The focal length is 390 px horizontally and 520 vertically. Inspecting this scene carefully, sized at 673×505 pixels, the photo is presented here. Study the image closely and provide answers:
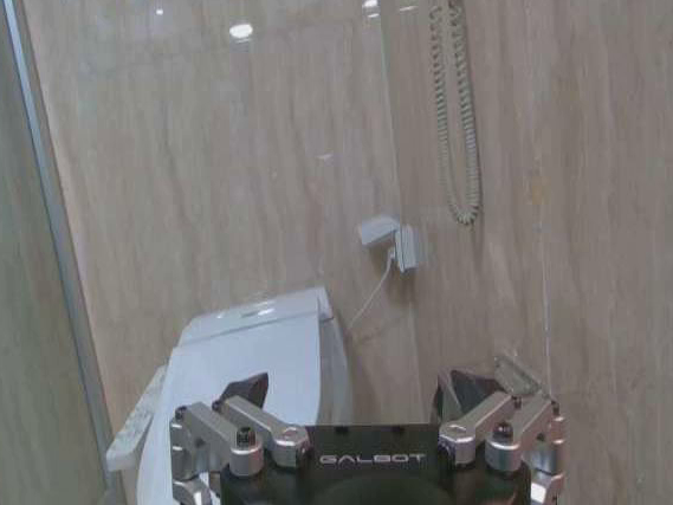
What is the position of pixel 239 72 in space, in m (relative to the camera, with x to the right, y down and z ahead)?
(-0.307, -0.428, 1.236)

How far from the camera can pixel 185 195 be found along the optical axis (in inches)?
49.43

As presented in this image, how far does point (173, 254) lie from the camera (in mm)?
1268

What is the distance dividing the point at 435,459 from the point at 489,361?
0.60 m

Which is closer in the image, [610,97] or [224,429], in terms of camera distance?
[224,429]

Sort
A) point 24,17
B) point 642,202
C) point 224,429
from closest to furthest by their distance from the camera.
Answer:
point 224,429 < point 642,202 < point 24,17

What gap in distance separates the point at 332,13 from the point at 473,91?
727 millimetres

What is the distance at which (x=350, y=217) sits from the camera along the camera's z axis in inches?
48.44

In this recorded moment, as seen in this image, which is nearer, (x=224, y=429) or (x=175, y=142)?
(x=224, y=429)

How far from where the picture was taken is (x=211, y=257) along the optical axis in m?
1.26

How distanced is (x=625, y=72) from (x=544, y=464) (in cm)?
30.3

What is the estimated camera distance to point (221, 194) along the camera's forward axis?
1249 millimetres

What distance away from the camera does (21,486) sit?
1.11 m

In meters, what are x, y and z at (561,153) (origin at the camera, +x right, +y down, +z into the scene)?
(0.257, -0.085, 0.431)

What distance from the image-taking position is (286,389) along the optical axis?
837mm

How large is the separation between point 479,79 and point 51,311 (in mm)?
1302

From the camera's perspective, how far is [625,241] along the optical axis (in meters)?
0.35

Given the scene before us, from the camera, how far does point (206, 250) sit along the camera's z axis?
126.1 cm

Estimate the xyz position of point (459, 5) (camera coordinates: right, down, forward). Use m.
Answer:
(0.200, -0.300, 0.621)

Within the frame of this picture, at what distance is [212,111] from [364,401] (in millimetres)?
866

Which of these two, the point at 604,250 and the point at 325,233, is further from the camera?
the point at 325,233

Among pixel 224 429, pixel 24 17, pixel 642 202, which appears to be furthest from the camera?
pixel 24 17

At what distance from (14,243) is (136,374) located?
46.8cm
